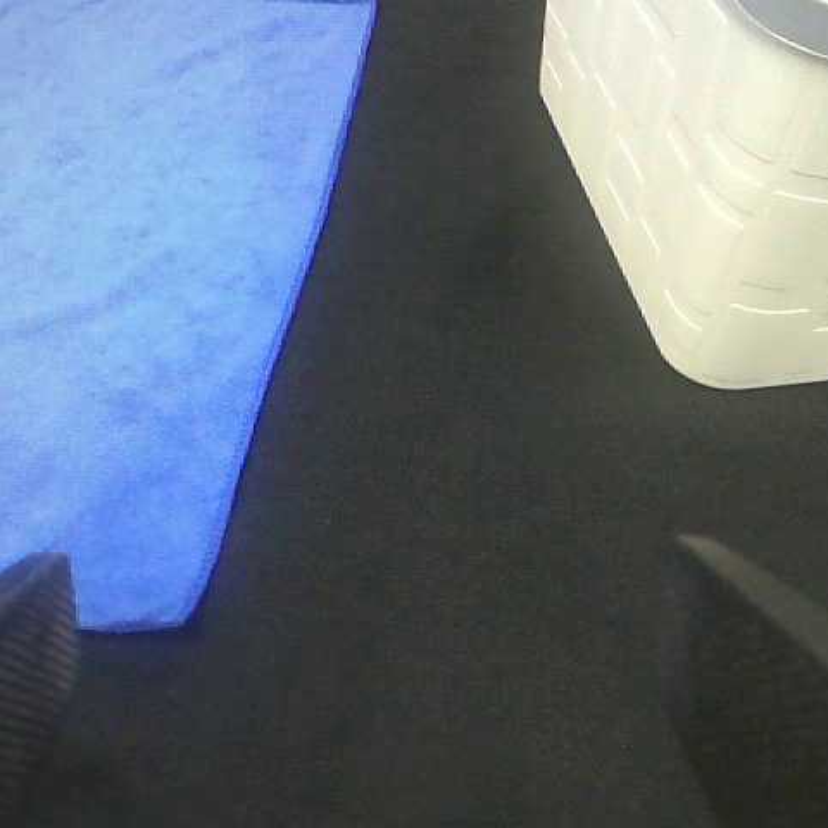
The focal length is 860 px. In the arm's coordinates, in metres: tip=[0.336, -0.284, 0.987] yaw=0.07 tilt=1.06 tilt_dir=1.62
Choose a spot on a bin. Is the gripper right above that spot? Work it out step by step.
Bin: at (739, 192)
Going straight down, the gripper lands: below the image
Offset right in the image ≈ 0.161 m
Offset up in the image ≈ 0.228 m
Image right, in the arm's axes = (cos(yaw), sin(yaw)) = (cos(0.07), sin(0.07)) = (0.998, 0.070)
Image up, in the arm's axes = (-sin(yaw), cos(yaw)) = (-0.070, 0.998)
Move = offset right · image right + offset up · image up = 0.161 · (0.998, 0.070) + 0.228 · (-0.070, 0.998) = (0.145, 0.239) m
Target = tip + move = (0.336, -0.284) + (0.145, 0.239) = (0.481, -0.045) m
Distance to move = √(0.145² + 0.239²) = 0.280 m
Lined up (within 0.02 m)? 0.280 ≥ 0.02, so no
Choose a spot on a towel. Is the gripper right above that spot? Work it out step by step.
Towel: at (64, 328)
Going straight down, the gripper lands: below the image
Offset right in the image ≈ -0.142 m
Offset up in the image ≈ 0.271 m
Image right, in the arm's axes = (cos(yaw), sin(yaw)) = (cos(0.07), sin(0.07)) = (0.998, 0.070)
Image up, in the arm's axes = (-sin(yaw), cos(yaw)) = (-0.070, 0.998)
Move = offset right · image right + offset up · image up = -0.142 · (0.998, 0.070) + 0.271 · (-0.070, 0.998) = (-0.161, 0.261) m
Target = tip + move = (0.336, -0.284) + (-0.161, 0.261) = (0.175, -0.023) m
Distance to move = √((-0.161)² + 0.261²) = 0.307 m
Lined up (within 0.02 m)? 0.307 ≥ 0.02, so no
